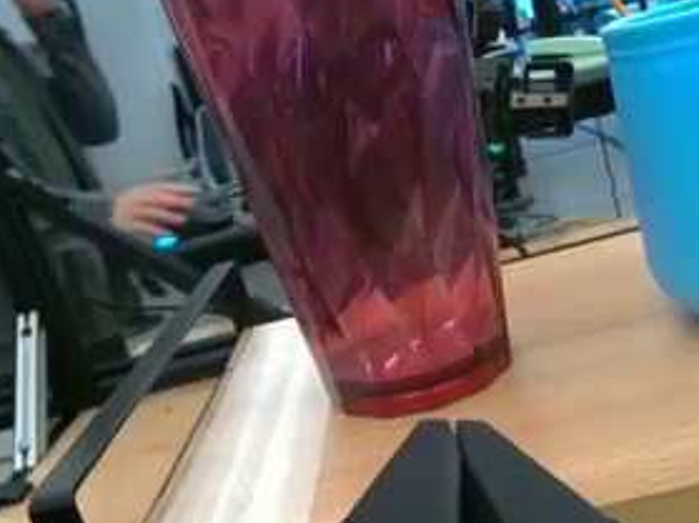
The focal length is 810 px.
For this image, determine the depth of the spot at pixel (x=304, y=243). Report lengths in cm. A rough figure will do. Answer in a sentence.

The depth of the spot at pixel (x=304, y=243) is 24cm.

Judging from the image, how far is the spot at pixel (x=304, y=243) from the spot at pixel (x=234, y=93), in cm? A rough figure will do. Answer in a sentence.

The vector from the spot at pixel (x=304, y=243) to the spot at pixel (x=234, y=93) has a length of 5cm.

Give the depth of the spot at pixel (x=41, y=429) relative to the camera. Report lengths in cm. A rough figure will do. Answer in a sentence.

The camera is separated from the spot at pixel (x=41, y=429) by 73cm.

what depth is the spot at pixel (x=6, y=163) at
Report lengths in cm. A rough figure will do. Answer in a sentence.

The spot at pixel (x=6, y=163) sits 74cm from the camera.

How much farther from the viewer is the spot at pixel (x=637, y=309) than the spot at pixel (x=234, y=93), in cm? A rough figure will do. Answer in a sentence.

Along the optical axis, the spot at pixel (x=637, y=309) is offset behind the spot at pixel (x=234, y=93) by 5cm.

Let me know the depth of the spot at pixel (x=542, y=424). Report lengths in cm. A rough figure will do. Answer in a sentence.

From the lens, the spot at pixel (x=542, y=424) is about 21cm away.

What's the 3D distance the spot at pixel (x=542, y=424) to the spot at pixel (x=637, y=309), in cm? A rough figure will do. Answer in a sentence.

Measured point to point, the spot at pixel (x=542, y=424) and the spot at pixel (x=637, y=309) are 8cm apart.

